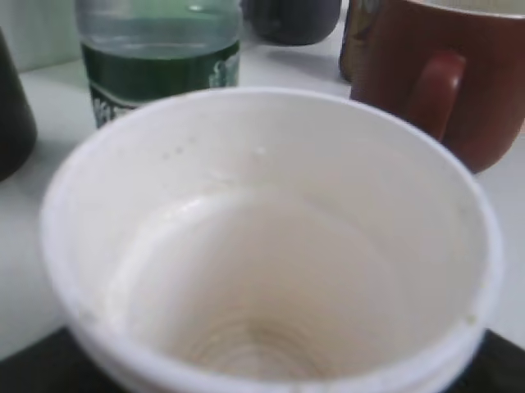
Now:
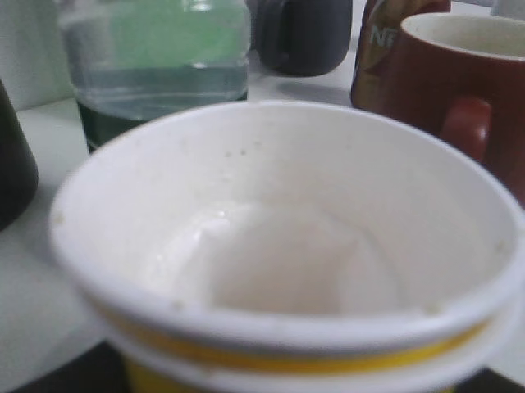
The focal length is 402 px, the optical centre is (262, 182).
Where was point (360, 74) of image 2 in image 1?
[348, 40]
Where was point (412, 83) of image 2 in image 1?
[394, 41]
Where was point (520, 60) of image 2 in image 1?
[493, 15]
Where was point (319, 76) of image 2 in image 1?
[309, 45]
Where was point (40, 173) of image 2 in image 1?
[37, 131]
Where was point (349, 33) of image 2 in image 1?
[339, 4]
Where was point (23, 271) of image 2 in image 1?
[26, 215]
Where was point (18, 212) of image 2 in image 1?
[18, 165]
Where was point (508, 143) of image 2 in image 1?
[481, 96]
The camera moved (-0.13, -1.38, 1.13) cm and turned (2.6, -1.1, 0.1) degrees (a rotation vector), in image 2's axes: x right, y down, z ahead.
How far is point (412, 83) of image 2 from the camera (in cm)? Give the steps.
Same point in image 1: (394, 41)
Lens distortion: small
With the camera's turn undone = (394, 41) rotated by (-2.6, 1.1, -0.1) degrees = (400, 60)
Parallax in y = 60 − 83 = -23 px
Pixels from centre = 60 − 182 = -122 px
Depth = (focal length × move down − pixels from centre × move ahead) / parallax = (402 × (-1.38) − (-122) × 1.13) / (-23) = (-554.76 − (-137.86)) / (-23) = -416.9 / (-23) = 18.1 cm
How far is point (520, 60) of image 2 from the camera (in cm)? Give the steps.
Same point in image 1: (493, 15)
Lens distortion: small
With the camera's turn undone = (493, 15) rotated by (-2.6, 1.1, -0.1) degrees = (499, 34)
Parallax in y = 34 − 60 = -26 px
Pixels from centre = 34 − 182 = -148 px
Depth = (focal length × move down − pixels from centre × move ahead) / parallax = (402 × (-1.38) − (-148) × 1.13) / (-26) = (-554.76 − (-167.24)) / (-26) = -387.52 / (-26) = 14.9 cm
